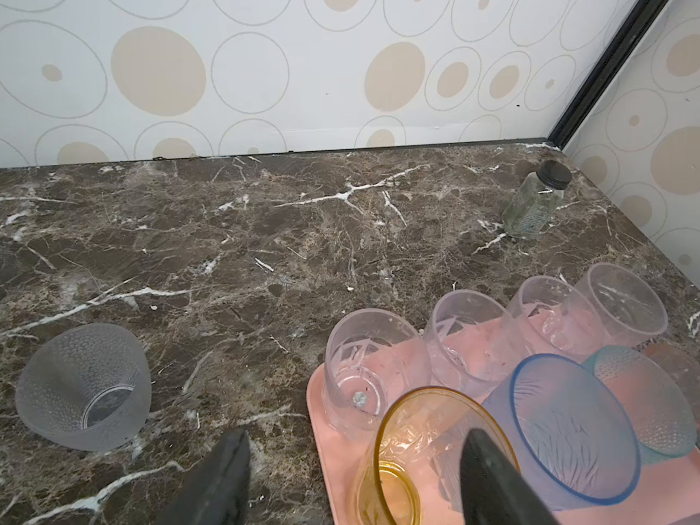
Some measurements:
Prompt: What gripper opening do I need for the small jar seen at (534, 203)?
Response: The small jar seen at (534, 203) has a width of 5.2 centimetres.

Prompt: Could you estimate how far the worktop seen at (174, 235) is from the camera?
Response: The depth of the worktop seen at (174, 235) is 42.7 centimetres.

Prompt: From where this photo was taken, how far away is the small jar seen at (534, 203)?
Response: The range from the camera to the small jar seen at (534, 203) is 49.6 centimetres.

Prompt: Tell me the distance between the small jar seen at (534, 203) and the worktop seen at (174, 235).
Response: The direct distance between the small jar seen at (534, 203) and the worktop seen at (174, 235) works out to 46.4 centimetres.

